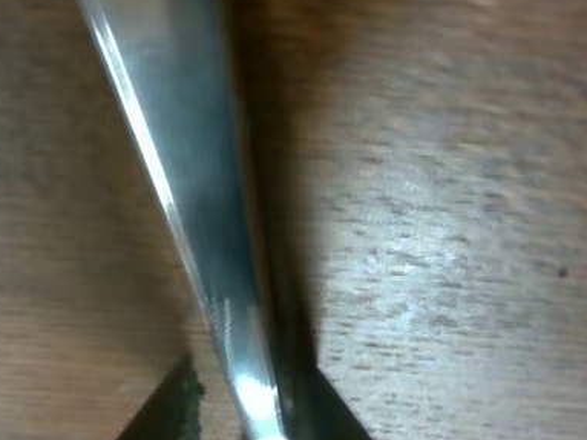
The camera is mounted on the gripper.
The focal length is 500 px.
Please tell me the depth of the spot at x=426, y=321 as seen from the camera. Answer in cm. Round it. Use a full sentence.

The range from the camera to the spot at x=426, y=321 is 9 centimeters.

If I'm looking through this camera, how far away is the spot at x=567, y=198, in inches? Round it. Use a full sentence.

From where the picture was taken, the spot at x=567, y=198 is about 3 inches away.

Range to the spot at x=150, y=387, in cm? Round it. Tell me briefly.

The spot at x=150, y=387 sits 10 centimeters from the camera.

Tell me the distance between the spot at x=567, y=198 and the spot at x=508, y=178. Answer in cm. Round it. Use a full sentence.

The spot at x=567, y=198 and the spot at x=508, y=178 are 1 centimeter apart.

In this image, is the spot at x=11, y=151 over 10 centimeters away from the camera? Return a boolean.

False

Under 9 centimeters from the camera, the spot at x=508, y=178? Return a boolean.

True

